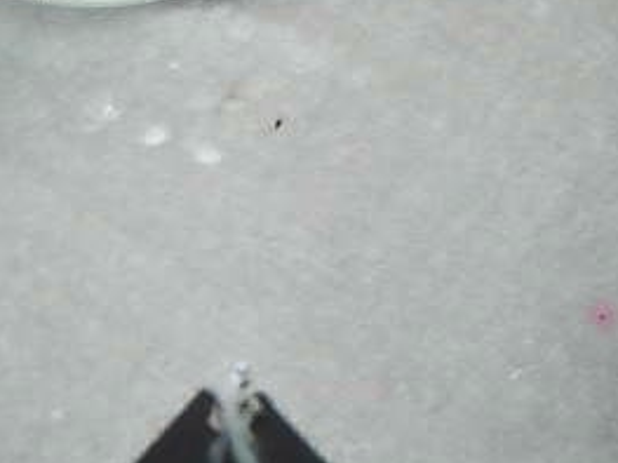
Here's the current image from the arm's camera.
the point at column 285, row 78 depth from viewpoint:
46.6 cm
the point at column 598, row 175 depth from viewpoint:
46.3 cm
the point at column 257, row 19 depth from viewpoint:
47.1 cm
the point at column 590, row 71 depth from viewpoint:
47.4 cm
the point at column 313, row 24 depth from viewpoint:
47.2 cm
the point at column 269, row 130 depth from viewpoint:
46.0 cm
